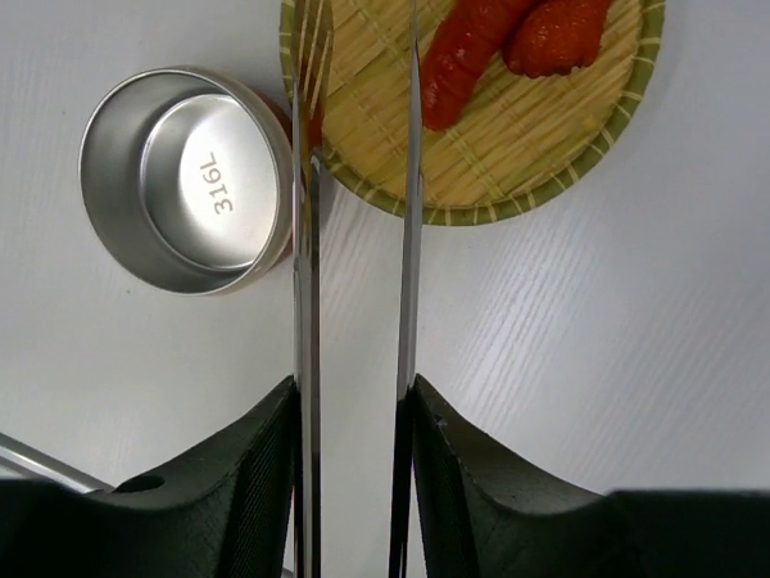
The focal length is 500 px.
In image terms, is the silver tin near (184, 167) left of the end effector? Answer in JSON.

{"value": true}

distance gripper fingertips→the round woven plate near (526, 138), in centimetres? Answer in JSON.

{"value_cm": 17.1}

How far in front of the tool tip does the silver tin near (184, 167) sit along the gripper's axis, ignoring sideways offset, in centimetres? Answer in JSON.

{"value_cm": 17.3}

